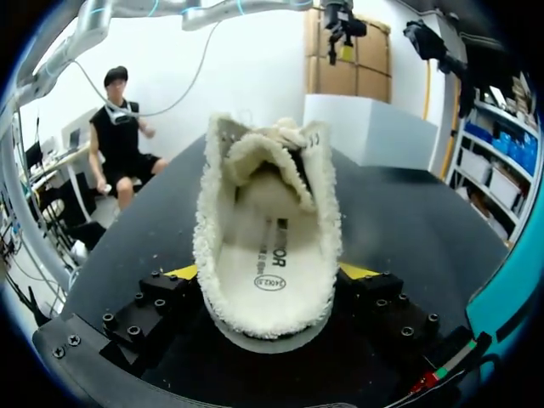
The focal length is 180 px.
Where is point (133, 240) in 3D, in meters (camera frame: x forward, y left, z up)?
(0.141, 0.142, -0.040)

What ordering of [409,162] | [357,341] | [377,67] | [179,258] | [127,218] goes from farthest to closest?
1. [377,67]
2. [409,162]
3. [127,218]
4. [179,258]
5. [357,341]

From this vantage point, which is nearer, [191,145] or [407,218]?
[407,218]

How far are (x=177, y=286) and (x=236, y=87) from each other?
1.520 m

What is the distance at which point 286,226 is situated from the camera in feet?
0.415

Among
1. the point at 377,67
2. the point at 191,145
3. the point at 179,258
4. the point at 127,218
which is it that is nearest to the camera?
the point at 179,258

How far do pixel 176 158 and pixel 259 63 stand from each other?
1.274m

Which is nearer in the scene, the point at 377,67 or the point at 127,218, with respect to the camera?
the point at 127,218

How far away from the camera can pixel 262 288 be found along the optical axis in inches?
3.40

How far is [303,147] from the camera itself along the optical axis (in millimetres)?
158

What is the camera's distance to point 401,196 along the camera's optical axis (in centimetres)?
23.6

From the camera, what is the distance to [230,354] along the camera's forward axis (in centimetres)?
7.2

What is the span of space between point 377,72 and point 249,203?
5.749 ft

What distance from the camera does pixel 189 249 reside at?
0.461 ft

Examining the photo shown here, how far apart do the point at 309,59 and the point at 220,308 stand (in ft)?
5.123

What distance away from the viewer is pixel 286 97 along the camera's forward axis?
1.298 metres

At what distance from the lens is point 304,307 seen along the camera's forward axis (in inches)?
2.85

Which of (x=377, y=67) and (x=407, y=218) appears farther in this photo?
(x=377, y=67)

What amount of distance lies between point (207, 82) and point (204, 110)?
0.791 ft

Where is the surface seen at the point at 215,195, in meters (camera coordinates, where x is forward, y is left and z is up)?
(0.097, 0.032, 0.003)

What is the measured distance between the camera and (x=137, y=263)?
4.67 inches

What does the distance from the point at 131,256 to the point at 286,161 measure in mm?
160

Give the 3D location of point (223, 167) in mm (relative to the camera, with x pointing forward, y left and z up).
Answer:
(111, 31, 22)
